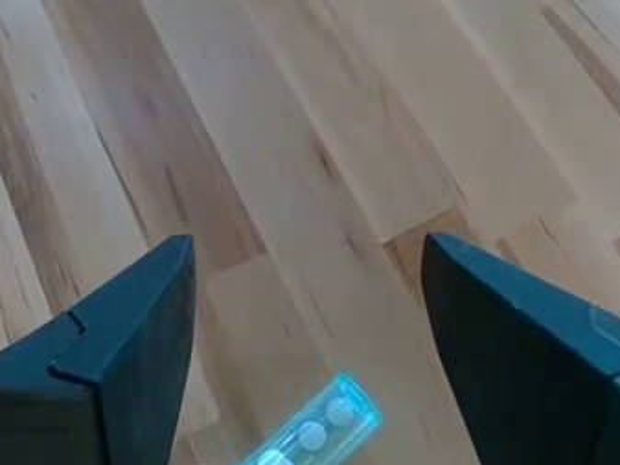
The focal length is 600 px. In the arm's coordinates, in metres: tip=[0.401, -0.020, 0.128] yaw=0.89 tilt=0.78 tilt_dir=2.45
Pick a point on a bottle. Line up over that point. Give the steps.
Bottle: at (295, 445)
Going straight down, the gripper lands at: (286, 344)
Offset right in the image ~ 0.003 m
Offset up in the image ~ -0.035 m
Image right, in the arm's axes = (cos(yaw), sin(yaw)) = (cos(0.89), sin(0.89)) = (0.629, 0.777)
Image up, in the arm's axes = (-sin(yaw), cos(yaw)) = (-0.777, 0.629)
Move = offset right * image right + offset up * image up = 0.003 * (0.629, 0.777) + (-0.035) * (-0.777, 0.629) = (0.029, -0.020) m
Goal = tip + move = (0.401, -0.020) + (0.029, -0.020) = (0.430, -0.040) m
Distance to move = sqrt(0.029**2 + (-0.020)**2) = 0.035 m
Already lined up (within 0.02 m)? 0.035 >= 0.02, so no
